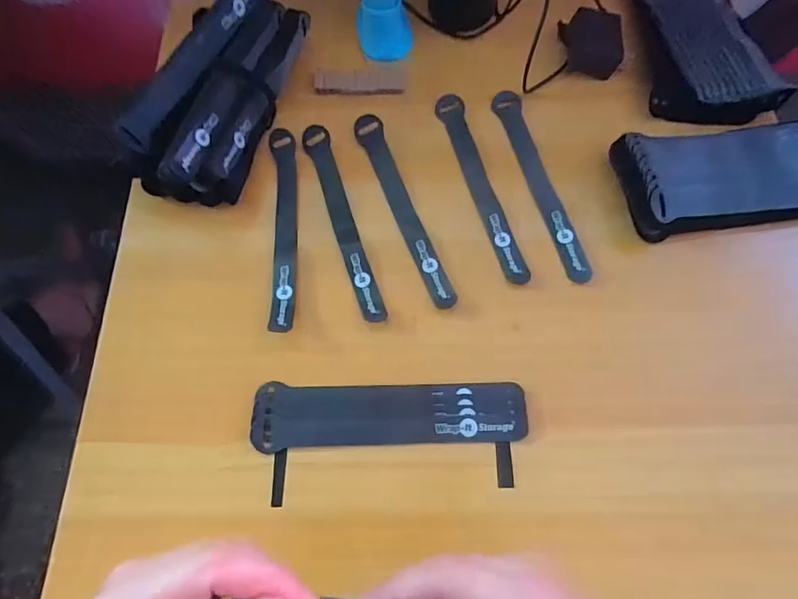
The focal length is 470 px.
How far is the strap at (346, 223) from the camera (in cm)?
40.8
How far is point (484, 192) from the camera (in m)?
0.41
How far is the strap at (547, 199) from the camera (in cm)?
41.5
